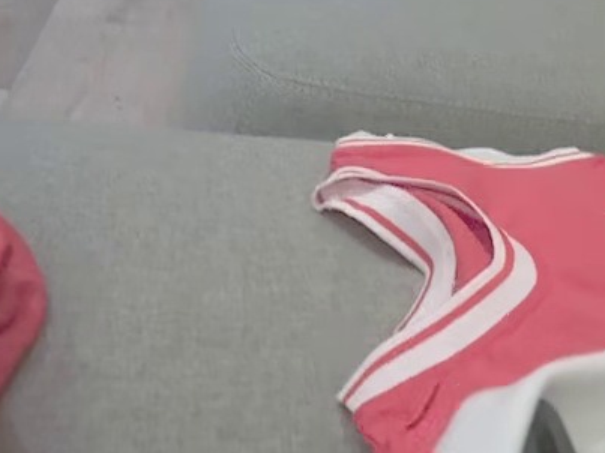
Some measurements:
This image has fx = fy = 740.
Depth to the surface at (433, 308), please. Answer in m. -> 0.269
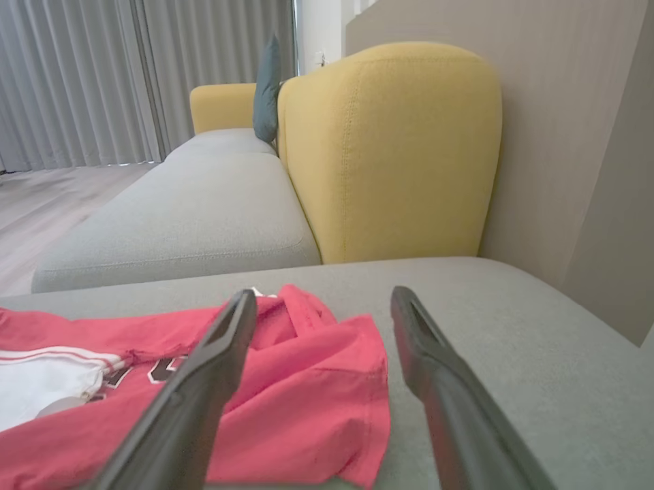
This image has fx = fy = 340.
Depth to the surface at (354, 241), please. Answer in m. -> 0.631
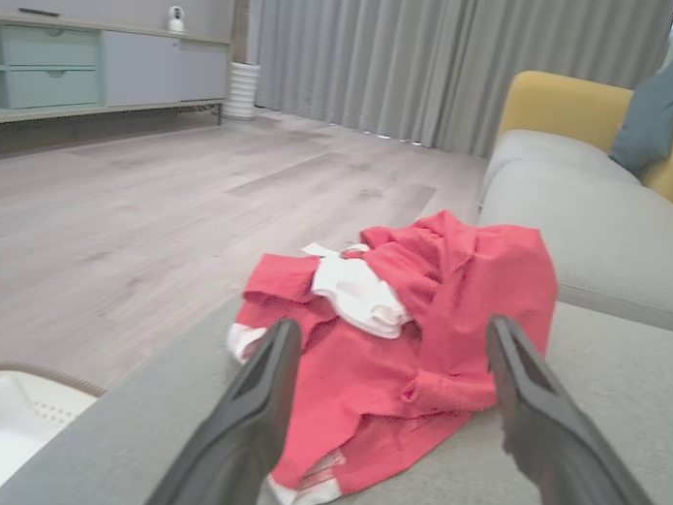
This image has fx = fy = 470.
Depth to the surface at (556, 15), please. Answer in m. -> 3.271
